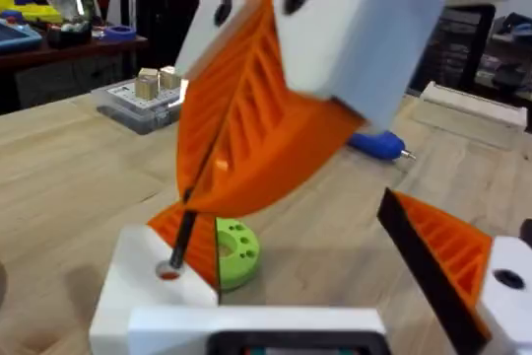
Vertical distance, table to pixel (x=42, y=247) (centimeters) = 0.0
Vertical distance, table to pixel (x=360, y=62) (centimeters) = 26.0
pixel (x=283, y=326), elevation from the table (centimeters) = 22.5
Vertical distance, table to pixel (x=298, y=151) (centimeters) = 23.5
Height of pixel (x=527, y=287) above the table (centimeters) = 22.2
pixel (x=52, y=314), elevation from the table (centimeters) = 0.0
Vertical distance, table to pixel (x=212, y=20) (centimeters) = 25.4
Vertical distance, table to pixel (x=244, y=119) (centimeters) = 23.6
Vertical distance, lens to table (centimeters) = 28.4
